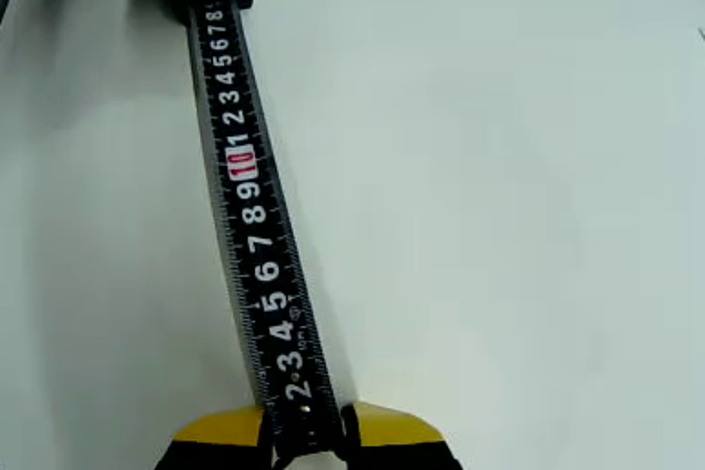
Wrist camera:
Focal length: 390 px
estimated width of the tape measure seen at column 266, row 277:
2.3 centimetres.
